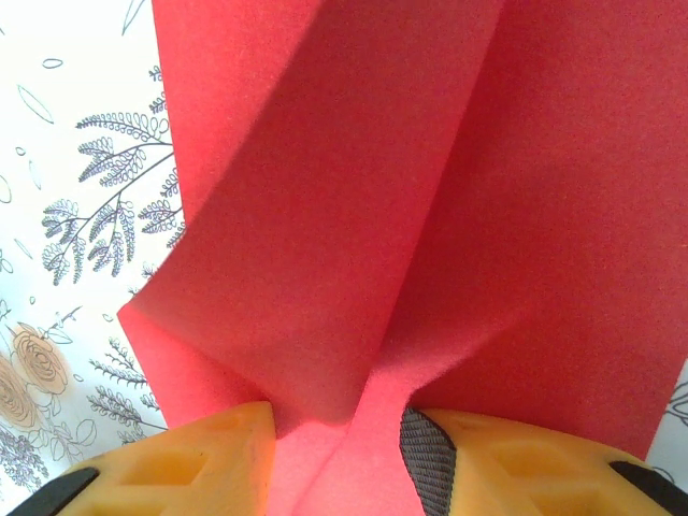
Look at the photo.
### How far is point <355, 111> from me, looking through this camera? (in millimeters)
68 mm from the camera.

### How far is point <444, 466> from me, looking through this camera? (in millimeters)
75 mm from the camera.

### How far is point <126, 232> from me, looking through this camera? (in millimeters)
105 mm from the camera.

